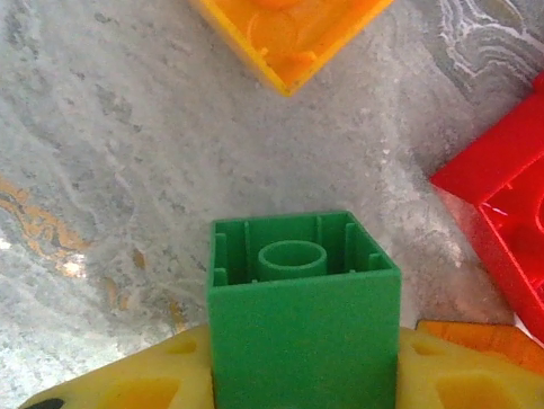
**Question:** Estimate depth: the small green brick @ (303, 334). Use centimeters. A rough figure will do. Reply in plain English.
**Answer:** 7 centimeters from the camera.

**Question:** How do the surface at (463, 220) and the surface at (185, 366) compare, which is closer to the camera? Reply in plain English.
**Answer:** The surface at (185, 366) is closer.

**Question:** How far does the camera sit from the surface at (195, 180), in centimeters? A rough figure will do. Reply in plain English.
**Answer:** Estimated at 9 centimeters.

**Question:** What's the range from the camera to the surface at (246, 135), in centimeters? A rough figure will do. Reply in plain English.
**Answer:** Somewhere near 9 centimeters.

**Question:** Judging from the image, how far is the small green brick @ (303, 334) from the surface at (497, 240), in centimeters? A rough figure will do. Reply in plain English.
**Answer:** roughly 4 centimeters

